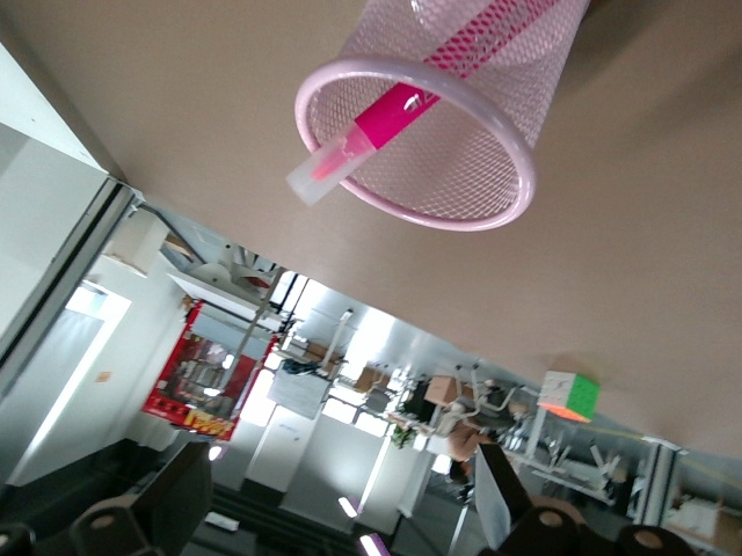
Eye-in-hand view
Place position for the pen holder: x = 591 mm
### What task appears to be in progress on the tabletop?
A pink marker appears to be being placed into, or taken out of, a pen holder.

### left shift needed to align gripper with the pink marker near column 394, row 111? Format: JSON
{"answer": false}

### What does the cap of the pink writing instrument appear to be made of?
It appears to be made of translucent plastic.

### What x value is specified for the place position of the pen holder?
591 mm

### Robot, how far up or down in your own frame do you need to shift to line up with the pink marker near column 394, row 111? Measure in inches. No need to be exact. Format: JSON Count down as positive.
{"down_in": -5}

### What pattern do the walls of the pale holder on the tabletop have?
An open mesh pattern

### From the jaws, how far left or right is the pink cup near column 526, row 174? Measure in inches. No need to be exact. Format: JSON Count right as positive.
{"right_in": 2}

